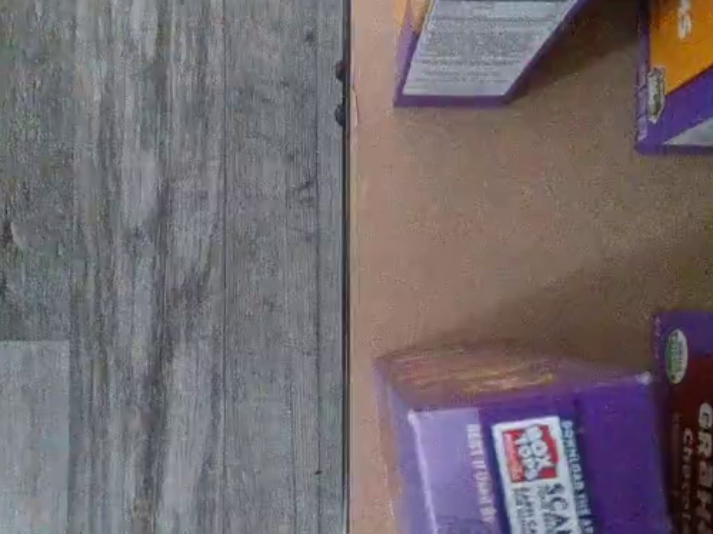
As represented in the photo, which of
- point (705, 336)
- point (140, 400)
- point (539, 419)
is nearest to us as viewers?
point (539, 419)

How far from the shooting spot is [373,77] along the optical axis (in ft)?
1.22

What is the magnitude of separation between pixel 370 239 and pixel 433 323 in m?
0.04

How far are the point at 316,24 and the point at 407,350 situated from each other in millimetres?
182

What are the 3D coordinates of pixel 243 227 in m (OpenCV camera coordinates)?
(-0.057, -0.020, 0.435)

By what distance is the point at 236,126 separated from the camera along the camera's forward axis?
43.8cm

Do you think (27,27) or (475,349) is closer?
(475,349)

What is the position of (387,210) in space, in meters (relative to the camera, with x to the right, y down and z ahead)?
(0.013, -0.024, 0.368)

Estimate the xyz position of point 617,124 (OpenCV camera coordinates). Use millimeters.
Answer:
(112, -61, 371)

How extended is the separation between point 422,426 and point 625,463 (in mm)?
38

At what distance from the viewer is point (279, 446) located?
430mm

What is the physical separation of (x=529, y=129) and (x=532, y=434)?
231 mm

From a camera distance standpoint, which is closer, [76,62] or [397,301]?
[397,301]

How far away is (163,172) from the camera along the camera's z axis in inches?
17.14

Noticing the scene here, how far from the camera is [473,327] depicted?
365mm

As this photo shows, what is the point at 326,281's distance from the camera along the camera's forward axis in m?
0.43

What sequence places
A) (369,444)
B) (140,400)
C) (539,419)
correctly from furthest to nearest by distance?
(140,400) → (369,444) → (539,419)

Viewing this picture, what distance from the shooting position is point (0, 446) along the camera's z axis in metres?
0.42

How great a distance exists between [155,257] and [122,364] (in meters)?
0.06

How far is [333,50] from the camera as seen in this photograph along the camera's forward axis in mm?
442

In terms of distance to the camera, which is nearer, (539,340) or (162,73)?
(539,340)

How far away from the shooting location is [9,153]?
433mm

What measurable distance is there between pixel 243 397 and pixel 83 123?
0.16 metres
